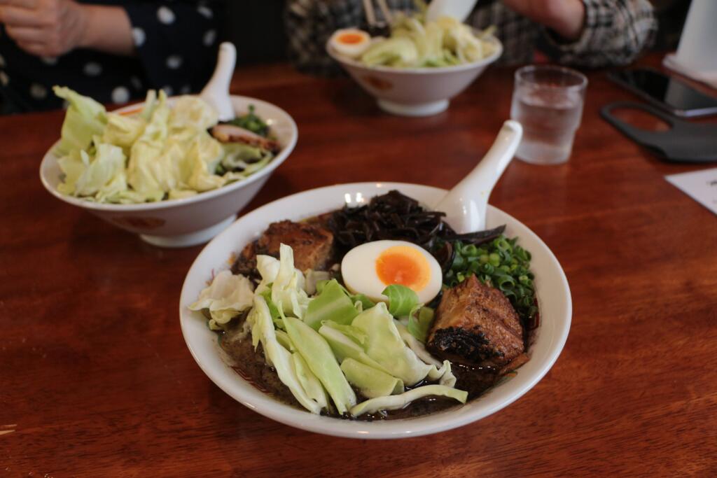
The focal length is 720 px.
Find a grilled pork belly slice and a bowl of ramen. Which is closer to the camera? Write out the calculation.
Grilled pork belly slice: at (295, 237), depth ≈ 41.7 cm
Bowl of ramen: at (375, 311), depth ≈ 34.7 cm
Depths: 34.7 < 41.7
Closer: bowl of ramen
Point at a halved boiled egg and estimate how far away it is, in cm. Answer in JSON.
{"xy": [391, 269], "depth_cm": 40.8}
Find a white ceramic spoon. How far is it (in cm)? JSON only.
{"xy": [480, 183], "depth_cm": 45.0}
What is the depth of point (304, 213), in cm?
45.5
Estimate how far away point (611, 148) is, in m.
0.608
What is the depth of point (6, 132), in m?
0.643
